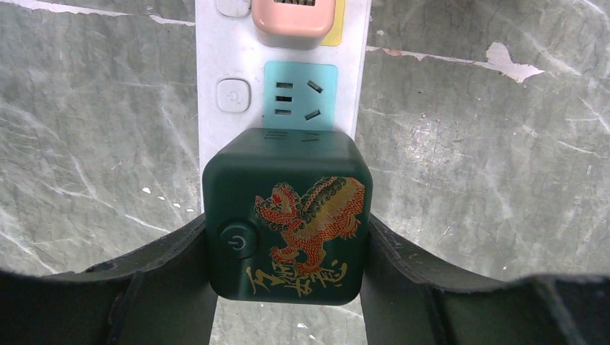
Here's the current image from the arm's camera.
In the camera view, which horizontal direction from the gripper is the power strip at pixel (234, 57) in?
Left
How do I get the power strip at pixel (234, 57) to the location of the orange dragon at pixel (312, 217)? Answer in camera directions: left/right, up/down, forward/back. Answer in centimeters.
Right by 3.5 cm / down by 6.8 cm / back by 4.1 cm
